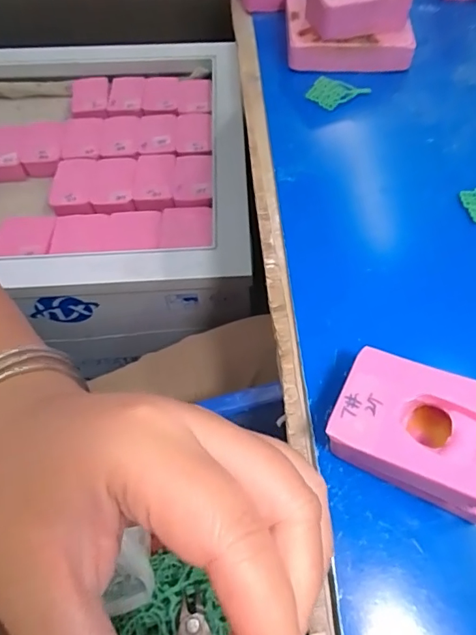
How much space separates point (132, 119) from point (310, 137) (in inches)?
14.05

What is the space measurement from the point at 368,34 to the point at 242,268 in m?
0.226

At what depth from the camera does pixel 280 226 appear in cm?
28.3

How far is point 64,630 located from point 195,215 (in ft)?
1.487

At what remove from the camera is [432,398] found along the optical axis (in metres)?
0.191

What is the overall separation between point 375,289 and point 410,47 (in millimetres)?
208

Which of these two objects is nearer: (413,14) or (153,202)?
(413,14)

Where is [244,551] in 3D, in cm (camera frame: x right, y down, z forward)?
(0.2, 5.3, 11.1)

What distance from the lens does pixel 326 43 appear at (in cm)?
33.3

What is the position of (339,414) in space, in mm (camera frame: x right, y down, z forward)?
(43, 40, 199)

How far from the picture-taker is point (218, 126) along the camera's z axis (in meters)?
0.567

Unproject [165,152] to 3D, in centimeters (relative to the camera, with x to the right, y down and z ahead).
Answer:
(-8.8, -20.4, 56.2)

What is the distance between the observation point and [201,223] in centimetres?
53.3

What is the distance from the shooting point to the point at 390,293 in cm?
25.7

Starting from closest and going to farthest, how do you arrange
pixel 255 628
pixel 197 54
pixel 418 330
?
pixel 255 628 < pixel 418 330 < pixel 197 54

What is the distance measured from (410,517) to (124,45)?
0.695 m

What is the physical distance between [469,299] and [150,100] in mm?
514

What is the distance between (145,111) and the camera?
1.966 feet

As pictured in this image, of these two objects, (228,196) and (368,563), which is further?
(228,196)

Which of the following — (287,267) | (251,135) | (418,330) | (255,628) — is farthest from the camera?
(251,135)

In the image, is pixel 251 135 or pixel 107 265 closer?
pixel 251 135

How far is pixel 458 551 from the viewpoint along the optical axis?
0.645 feet

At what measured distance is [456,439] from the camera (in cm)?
18.3
